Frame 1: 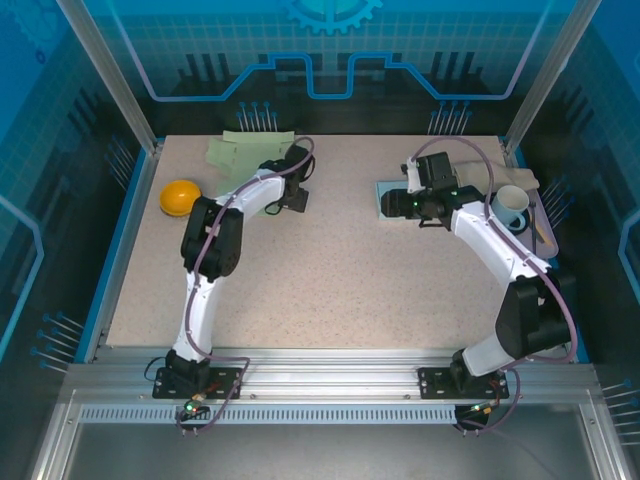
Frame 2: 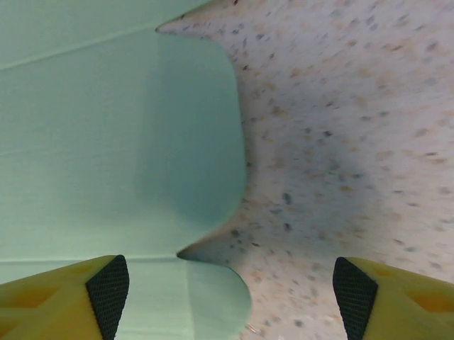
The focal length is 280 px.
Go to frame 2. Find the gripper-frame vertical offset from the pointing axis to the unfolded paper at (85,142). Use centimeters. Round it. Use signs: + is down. -2
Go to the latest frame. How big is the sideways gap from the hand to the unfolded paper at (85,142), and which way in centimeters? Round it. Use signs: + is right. -7
